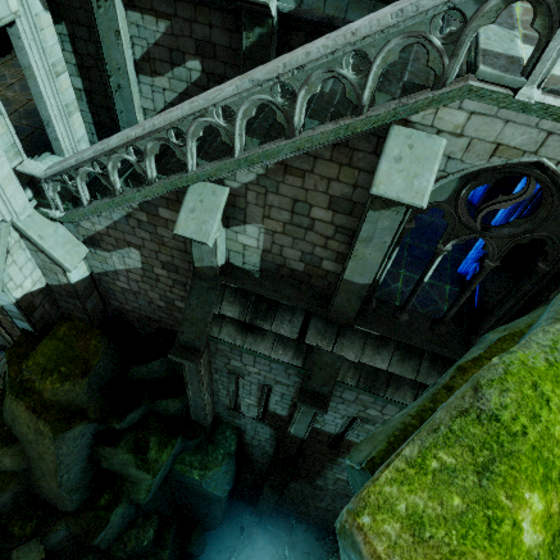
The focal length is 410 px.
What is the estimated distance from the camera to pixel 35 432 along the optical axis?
10.7 m

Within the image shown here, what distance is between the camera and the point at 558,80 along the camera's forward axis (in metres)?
4.80

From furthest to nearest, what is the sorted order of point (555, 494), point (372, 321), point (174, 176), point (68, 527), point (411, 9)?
point (68, 527), point (372, 321), point (174, 176), point (411, 9), point (555, 494)

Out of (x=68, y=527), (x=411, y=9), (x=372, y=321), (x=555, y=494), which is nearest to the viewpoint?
(x=555, y=494)

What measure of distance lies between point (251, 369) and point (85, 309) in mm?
5344

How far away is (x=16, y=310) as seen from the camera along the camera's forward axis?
1111 cm

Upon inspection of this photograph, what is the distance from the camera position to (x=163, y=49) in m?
8.42

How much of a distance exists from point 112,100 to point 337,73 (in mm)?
6784

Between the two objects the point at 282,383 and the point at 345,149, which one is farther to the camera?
the point at 282,383

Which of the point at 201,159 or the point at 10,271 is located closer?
the point at 201,159

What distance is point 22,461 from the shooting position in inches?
445

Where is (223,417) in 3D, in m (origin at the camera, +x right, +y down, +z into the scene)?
(-1.98, 4.74, 14.88)

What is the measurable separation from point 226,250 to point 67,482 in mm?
8072

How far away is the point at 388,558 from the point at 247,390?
390 inches

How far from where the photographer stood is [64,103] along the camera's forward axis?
31.7 feet

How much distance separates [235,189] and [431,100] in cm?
375

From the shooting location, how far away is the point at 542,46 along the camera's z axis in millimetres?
4224

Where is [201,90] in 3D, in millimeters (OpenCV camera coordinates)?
(-1761, -4291, 8911)

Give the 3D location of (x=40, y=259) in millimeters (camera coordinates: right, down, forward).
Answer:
(-6204, -572, 10657)

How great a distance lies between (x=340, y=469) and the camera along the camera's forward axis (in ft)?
49.1

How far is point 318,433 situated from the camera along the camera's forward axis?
13116 mm

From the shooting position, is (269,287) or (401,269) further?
(401,269)

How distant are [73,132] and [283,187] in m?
6.63
